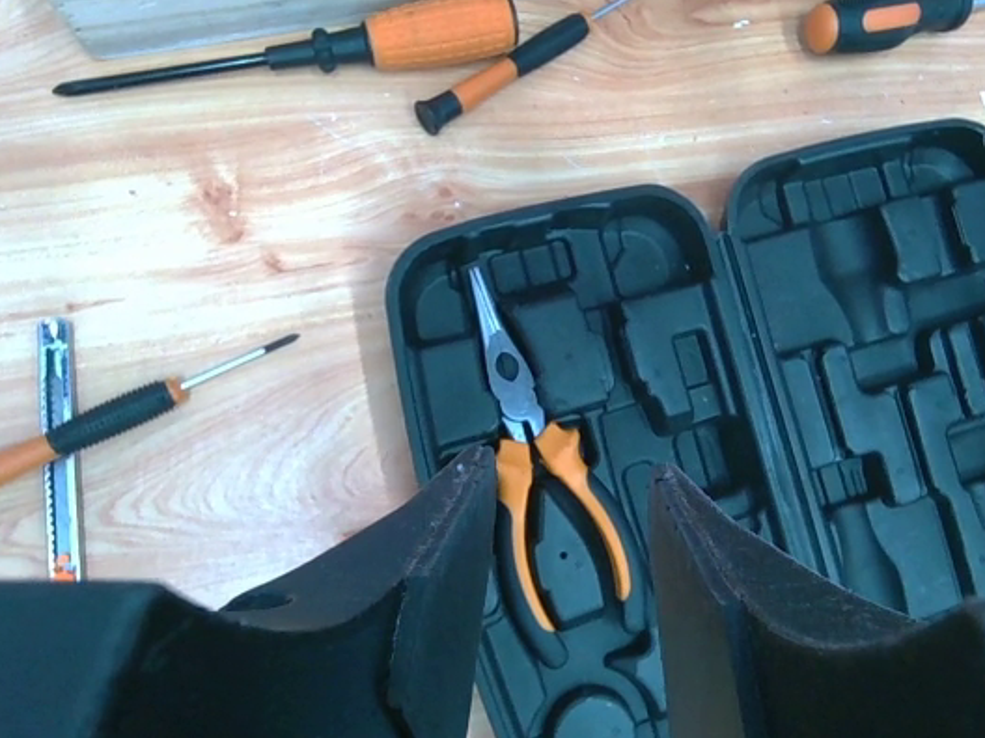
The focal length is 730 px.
If a person described the small screwdriver near x=870, y=21 as being to the left of the orange-handled pliers near x=513, y=386 here, did they get it right?
A. no
B. yes
A.

If the small screwdriver near x=870, y=21 were slid left in the camera's view with the gripper held still, would the two get closer?
A. no
B. yes
B.

